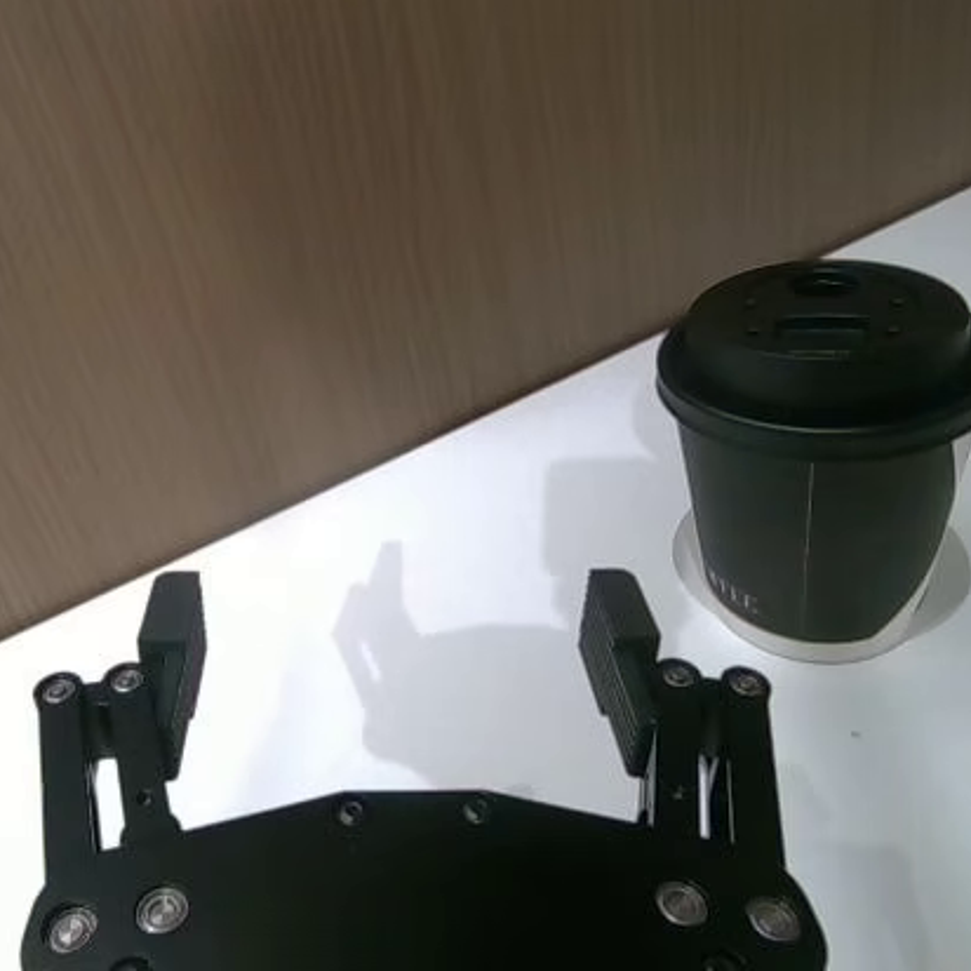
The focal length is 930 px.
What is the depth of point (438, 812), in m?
0.12
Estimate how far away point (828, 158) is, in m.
0.50
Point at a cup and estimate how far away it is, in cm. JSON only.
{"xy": [828, 389], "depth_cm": 22.7}
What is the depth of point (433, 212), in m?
0.40
